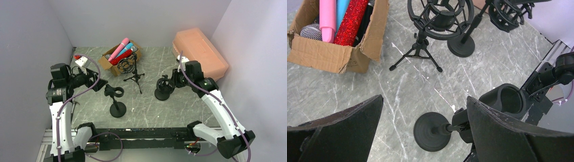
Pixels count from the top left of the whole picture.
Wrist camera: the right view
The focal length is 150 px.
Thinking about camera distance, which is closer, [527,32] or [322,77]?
[322,77]

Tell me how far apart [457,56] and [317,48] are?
1.367 ft

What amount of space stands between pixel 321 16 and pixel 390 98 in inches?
10.17

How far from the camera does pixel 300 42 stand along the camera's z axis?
30.6 centimetres

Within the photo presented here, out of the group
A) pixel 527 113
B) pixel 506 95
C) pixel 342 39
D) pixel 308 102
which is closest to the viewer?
pixel 506 95

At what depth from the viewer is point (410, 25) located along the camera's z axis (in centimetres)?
54.9

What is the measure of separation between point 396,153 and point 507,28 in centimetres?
43.0

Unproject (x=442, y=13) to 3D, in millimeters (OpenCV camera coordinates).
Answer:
(16, -89, 189)

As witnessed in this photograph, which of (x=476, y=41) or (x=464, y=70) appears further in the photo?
(x=476, y=41)

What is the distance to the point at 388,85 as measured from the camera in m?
0.448

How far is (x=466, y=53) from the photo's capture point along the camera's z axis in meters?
0.545

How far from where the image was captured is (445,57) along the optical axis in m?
0.529

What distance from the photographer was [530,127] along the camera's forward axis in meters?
0.072

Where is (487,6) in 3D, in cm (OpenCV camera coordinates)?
(15.2, -20.1, 38.5)

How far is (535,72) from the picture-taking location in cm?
59.4

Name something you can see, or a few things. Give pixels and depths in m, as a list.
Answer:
- round-base clip stand (432, 132): 0.408 m

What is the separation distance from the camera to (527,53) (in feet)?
2.056

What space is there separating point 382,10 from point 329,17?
0.446 ft
